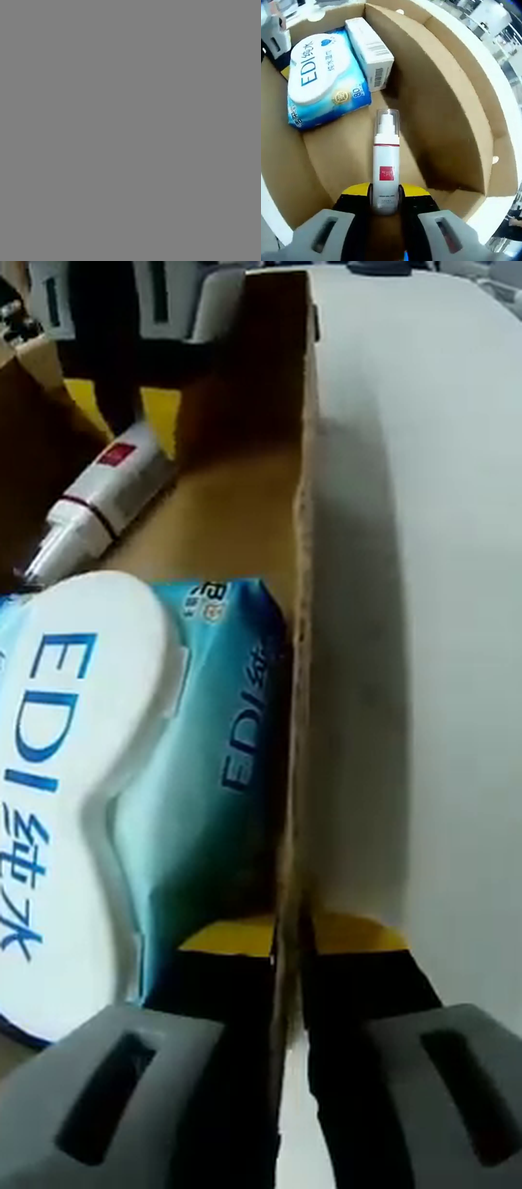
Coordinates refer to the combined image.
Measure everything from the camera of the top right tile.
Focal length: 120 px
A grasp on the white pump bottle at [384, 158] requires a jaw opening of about 2 centimetres.
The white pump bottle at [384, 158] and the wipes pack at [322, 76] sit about 9 centimetres from each other.
